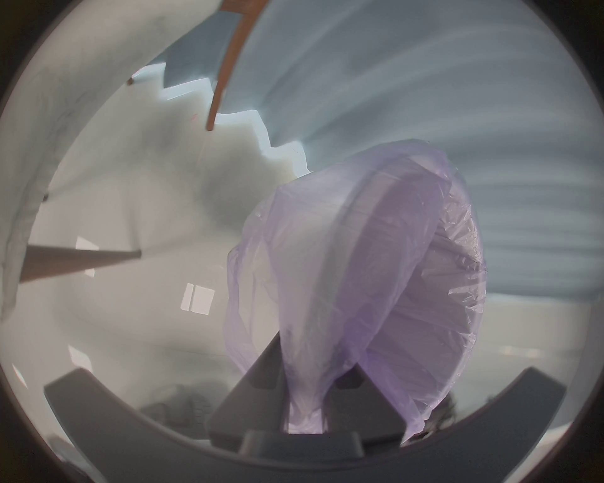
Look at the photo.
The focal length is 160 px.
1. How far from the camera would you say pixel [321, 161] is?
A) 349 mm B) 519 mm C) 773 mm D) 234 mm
B) 519 mm
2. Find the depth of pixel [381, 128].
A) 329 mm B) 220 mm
A) 329 mm
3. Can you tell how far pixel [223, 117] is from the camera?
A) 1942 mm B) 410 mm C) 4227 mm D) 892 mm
B) 410 mm
